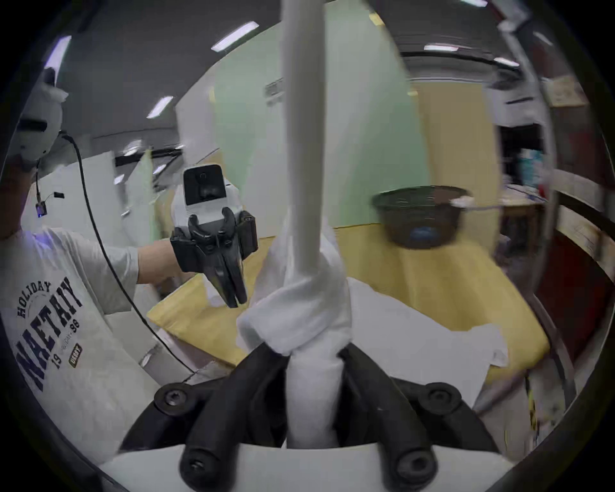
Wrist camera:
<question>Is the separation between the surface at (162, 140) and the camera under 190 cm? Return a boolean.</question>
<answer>false</answer>
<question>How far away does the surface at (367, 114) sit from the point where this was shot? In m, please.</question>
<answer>about 0.662 m</answer>
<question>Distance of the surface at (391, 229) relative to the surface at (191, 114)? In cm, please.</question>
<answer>about 157.3 cm</answer>
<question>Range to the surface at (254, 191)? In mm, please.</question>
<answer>about 1021 mm</answer>
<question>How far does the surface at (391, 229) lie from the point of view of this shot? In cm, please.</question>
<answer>about 54.8 cm</answer>
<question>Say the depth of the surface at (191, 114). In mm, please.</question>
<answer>about 971 mm</answer>
